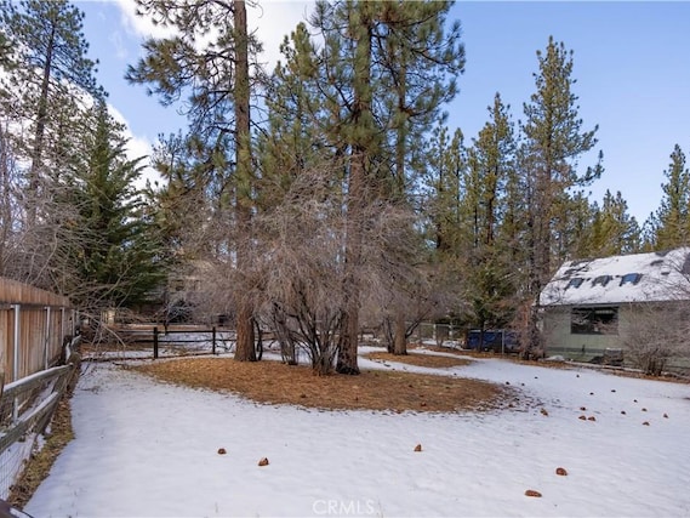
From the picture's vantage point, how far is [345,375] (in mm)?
10154

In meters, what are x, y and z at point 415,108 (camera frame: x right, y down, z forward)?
(1.61, -3.46, 10.74)

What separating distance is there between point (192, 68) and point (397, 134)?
547cm

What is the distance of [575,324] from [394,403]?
1627 centimetres

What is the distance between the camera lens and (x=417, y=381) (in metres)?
10.5

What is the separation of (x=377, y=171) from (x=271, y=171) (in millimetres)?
2545

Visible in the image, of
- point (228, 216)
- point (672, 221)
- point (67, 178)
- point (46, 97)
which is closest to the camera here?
point (67, 178)

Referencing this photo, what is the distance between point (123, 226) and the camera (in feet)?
53.6

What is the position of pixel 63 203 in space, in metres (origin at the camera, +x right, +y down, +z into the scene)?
(-4.77, -0.94, 7.70)

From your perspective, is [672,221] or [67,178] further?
[672,221]

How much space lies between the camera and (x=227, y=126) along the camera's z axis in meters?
12.1

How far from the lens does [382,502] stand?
3782 millimetres

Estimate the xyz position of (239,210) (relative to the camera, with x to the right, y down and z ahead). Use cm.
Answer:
(-234, -107, 1021)

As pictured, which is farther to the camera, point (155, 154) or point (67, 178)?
point (155, 154)

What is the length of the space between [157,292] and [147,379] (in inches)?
379

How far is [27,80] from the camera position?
1164 centimetres

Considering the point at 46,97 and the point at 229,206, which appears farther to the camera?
the point at 46,97

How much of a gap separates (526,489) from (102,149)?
52.7 feet

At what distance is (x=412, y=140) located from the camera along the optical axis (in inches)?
429

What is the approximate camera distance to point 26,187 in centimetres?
635

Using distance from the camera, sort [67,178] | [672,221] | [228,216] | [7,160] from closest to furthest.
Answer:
[7,160] < [67,178] < [228,216] < [672,221]

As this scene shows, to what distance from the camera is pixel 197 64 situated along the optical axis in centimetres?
1141

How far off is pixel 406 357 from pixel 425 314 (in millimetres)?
1982
